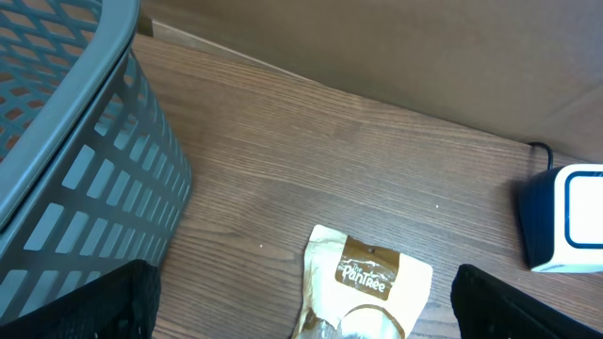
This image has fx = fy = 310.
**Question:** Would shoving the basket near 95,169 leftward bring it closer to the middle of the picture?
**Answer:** no

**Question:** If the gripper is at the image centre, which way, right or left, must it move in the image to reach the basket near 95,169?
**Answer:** left

